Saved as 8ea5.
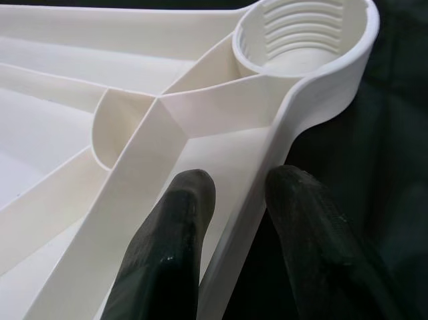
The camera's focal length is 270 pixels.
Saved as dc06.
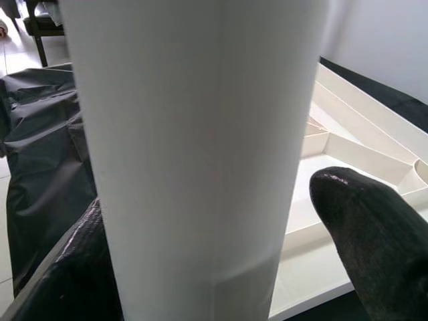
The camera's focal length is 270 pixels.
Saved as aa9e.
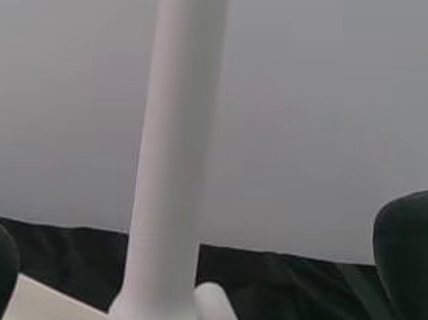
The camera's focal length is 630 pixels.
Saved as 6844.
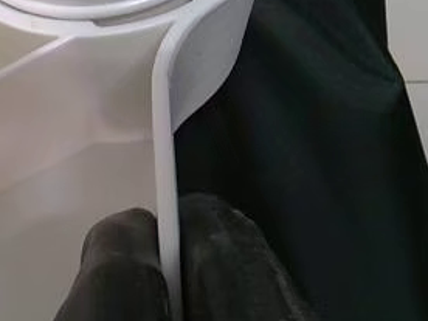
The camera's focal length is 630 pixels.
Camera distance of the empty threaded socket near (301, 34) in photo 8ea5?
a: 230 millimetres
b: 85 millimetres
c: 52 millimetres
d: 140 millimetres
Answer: d
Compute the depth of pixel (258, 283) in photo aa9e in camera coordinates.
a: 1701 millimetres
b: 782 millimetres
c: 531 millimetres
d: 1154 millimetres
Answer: c
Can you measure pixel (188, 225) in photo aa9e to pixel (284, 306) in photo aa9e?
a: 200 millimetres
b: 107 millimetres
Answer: a
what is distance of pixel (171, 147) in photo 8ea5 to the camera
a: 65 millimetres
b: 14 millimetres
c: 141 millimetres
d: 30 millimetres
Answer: c
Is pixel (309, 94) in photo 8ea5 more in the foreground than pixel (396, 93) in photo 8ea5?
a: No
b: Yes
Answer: b
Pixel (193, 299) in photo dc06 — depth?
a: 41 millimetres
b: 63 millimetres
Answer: b
